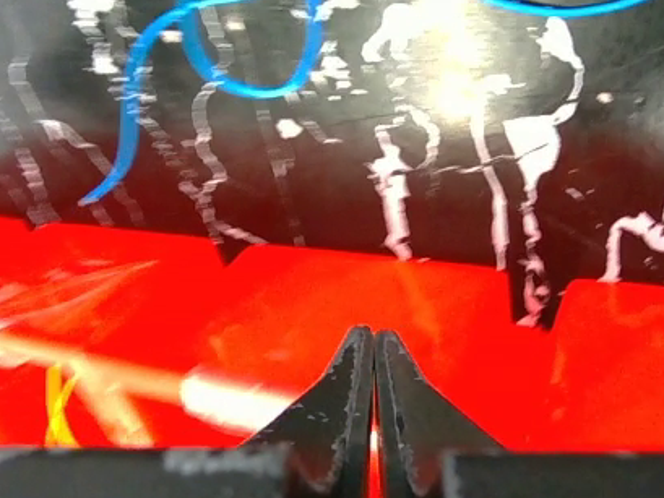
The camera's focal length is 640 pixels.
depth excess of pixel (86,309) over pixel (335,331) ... 4 centimetres
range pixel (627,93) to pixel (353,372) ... 10 centimetres
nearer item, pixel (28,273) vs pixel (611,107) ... Pixel (611,107)
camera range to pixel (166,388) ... 18 centimetres
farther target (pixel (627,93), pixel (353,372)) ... Pixel (627,93)
